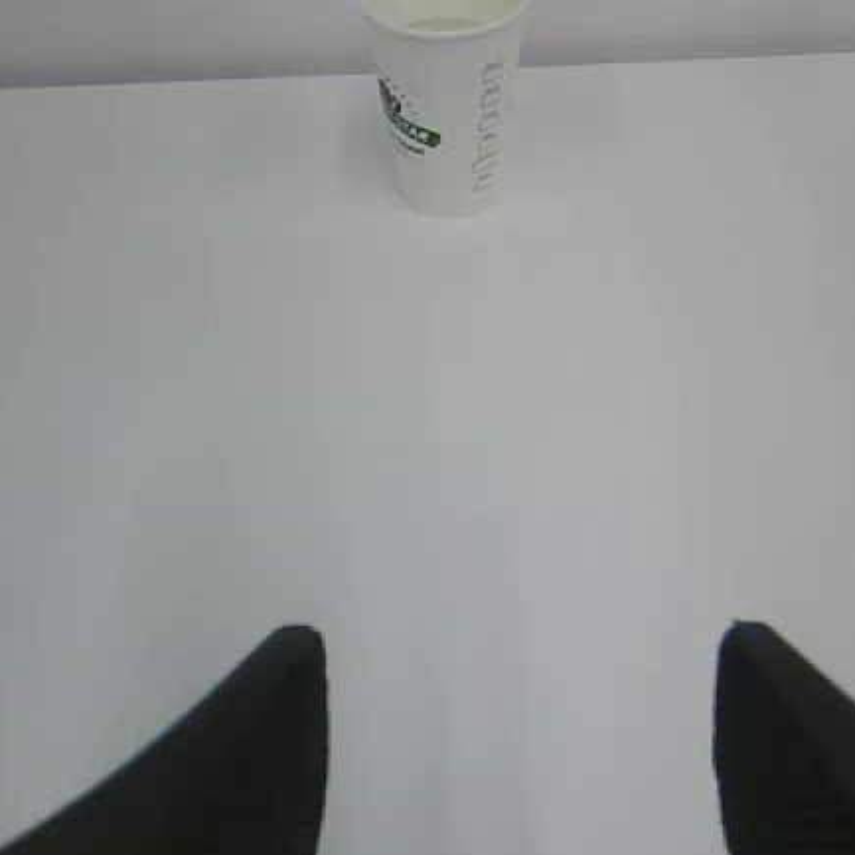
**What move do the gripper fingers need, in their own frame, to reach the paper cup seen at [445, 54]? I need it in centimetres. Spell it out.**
three centimetres to the left / eight centimetres up / thirty-nine centimetres forward

